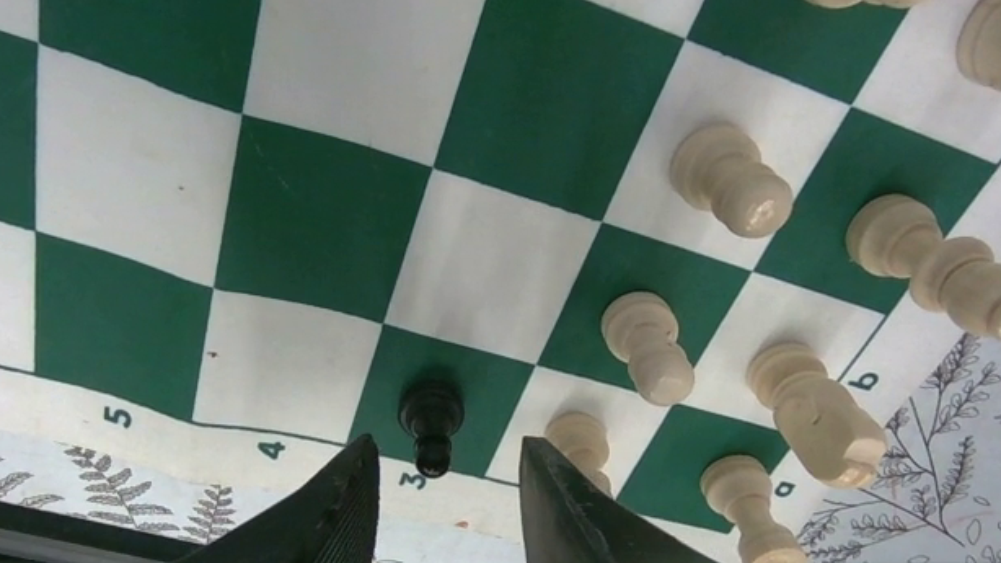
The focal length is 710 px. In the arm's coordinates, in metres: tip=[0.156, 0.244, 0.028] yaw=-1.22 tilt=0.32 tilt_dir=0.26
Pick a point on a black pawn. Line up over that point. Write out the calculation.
Black pawn: at (431, 428)
Going straight down, the gripper lands at: (449, 406)
Offset right in the picture ≈ -0.005 m
Offset up in the picture ≈ -0.004 m
Picture right, in the arm's axes = (cos(yaw), sin(yaw)) = (cos(-1.22), sin(-1.22)) = (0.344, -0.939)
Picture up, in the arm's axes = (-sin(yaw), cos(yaw)) = (0.939, 0.344)
Move = offset right · picture right + offset up · picture up = -0.005 · (0.344, -0.939) + (-0.004) · (0.939, 0.344) = (-0.005, 0.003) m
New position = tip + move = (0.156, 0.244) + (-0.005, 0.003) = (0.151, 0.247) m
Distance to move = √((-0.005)² + 0.003²) = 0.006 m
Lined up before the move (within 0.02 m)? 0.006 < 0.02, so yes
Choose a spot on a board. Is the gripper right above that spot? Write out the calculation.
Board: at (320, 221)
Going straight down, the gripper lands at: (449, 406)
Offset right in the picture ≈ -0.026 m
Offset up in the picture ≈ 0.043 m
Picture right, in the arm's axes = (cos(yaw), sin(yaw)) = (cos(-1.22), sin(-1.22)) = (0.344, -0.939)
Picture up, in the arm's axes = (-sin(yaw), cos(yaw)) = (0.939, 0.344)
Move = offset right · picture right + offset up · picture up = -0.026 · (0.344, -0.939) + 0.043 · (0.939, 0.344) = (0.031, 0.039) m
New position = tip + move = (0.156, 0.244) + (0.031, 0.039) = (0.187, 0.283) m
Distance to move = √(0.031² + 0.039²) = 0.050 m
Lined up (within 0.02 m)? 0.050 ≥ 0.02, so no
